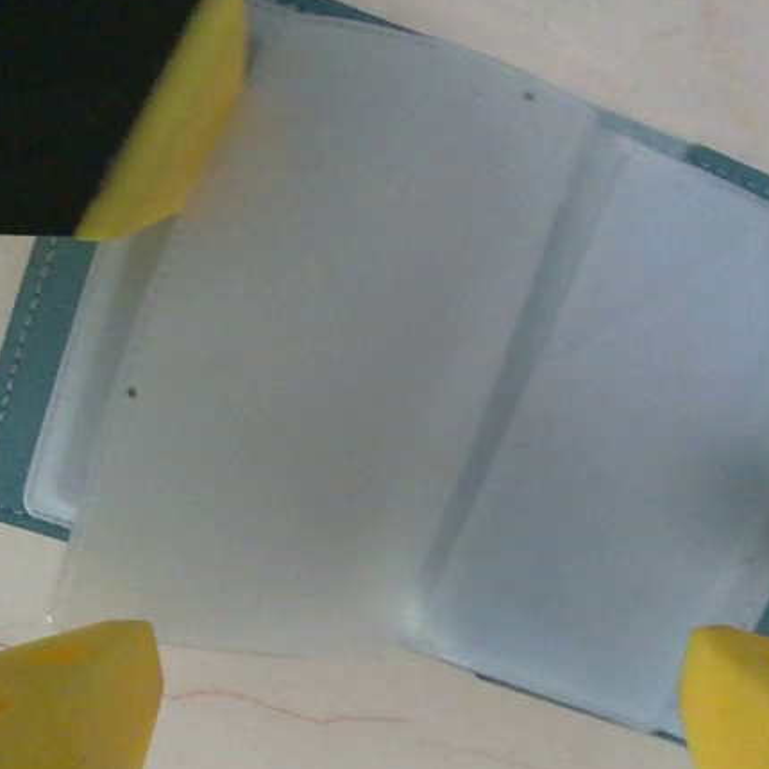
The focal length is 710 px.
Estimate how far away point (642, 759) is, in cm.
15.3
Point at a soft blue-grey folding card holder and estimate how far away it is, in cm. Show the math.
Location: (694, 299)
Opposite edges: (393, 636), (593, 109)
Size in pixels = sqrt((593 - 393)**2 + (636 - 109)**2) = 564 px
Real size ~ 10.8 cm
Depth = focal length * real size / size in pixels = 710 * 10.8 / 564 = 13.6 cm
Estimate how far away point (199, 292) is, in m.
0.124
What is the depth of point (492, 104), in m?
0.121
